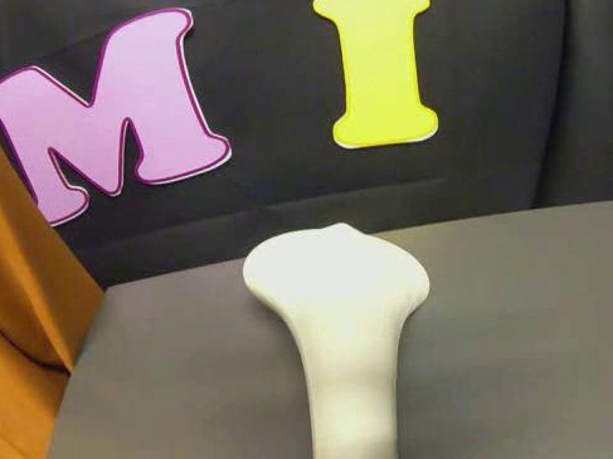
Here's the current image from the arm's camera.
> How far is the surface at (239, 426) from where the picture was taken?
Roughly 19.7 centimetres.
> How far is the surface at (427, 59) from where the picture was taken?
Roughly 56.5 centimetres.
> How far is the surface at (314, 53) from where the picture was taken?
Roughly 54.9 centimetres.
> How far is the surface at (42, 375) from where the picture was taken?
Roughly 24.6 centimetres.
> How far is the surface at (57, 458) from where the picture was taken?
Roughly 20.0 centimetres.
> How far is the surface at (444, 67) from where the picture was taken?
Roughly 57.2 centimetres.
